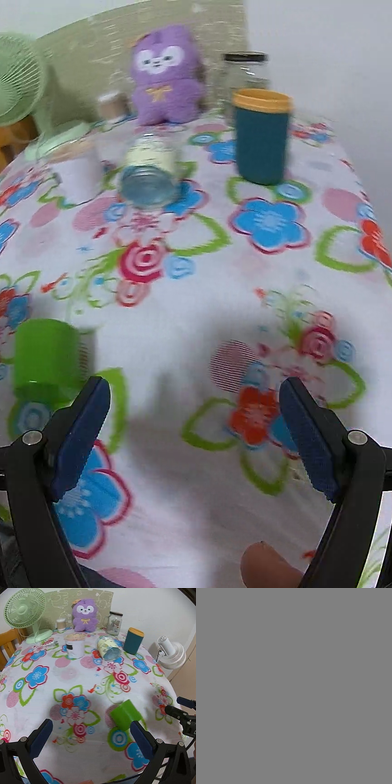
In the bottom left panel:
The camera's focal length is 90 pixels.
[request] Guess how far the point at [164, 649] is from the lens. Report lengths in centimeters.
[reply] 55.7
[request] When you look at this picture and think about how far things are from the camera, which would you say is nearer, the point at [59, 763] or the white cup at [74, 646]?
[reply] point at [59, 763]
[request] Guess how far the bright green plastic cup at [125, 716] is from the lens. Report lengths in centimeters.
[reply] 15.5
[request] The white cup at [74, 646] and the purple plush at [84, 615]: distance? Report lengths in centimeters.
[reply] 28.3
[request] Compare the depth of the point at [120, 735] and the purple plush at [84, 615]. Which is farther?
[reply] purple plush at [84, 615]
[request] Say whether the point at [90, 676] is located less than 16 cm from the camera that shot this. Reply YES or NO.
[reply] NO
